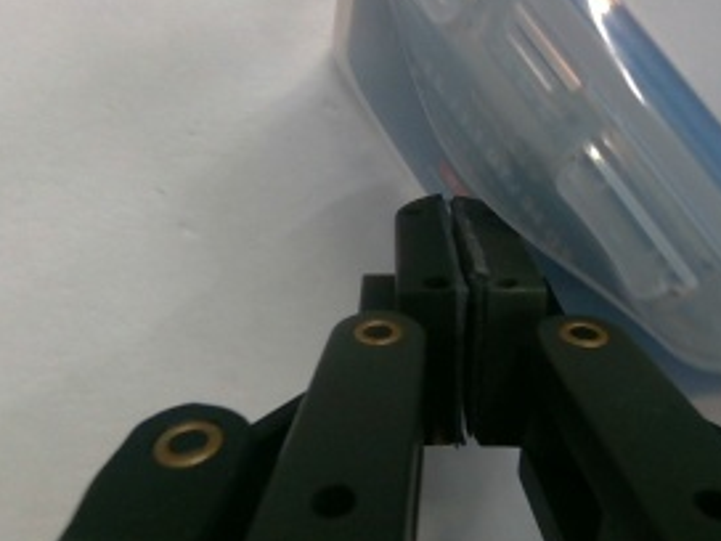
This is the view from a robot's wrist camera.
Q1. Depth to the spot at [9, 141], please. Report lengths in millimetres.
A1. 118

Q2. What's the distance between the spot at [9, 141] and the spot at [603, 330]? Report lengths in millimetres.
A2. 115

Q3. Camera distance of the spot at [603, 330]? Report lengths in millimetres.
A3. 76

Q4. Which one is more distant from the lens: the spot at [255, 149] or the spot at [544, 375]?
A4. spot at [255, 149]

Q5. Of the spot at [595, 332] and the spot at [38, 489], which one is farther from the camera?
A5. spot at [38, 489]

